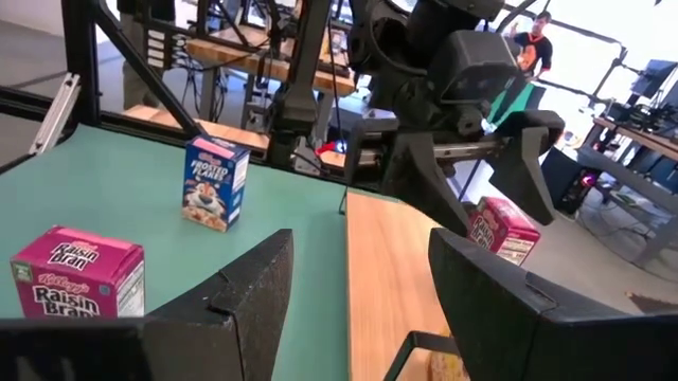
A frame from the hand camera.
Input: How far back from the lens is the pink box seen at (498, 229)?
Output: 38.8 centimetres
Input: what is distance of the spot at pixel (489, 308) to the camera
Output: 7.5 centimetres
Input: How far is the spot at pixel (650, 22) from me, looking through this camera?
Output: 305.3 centimetres
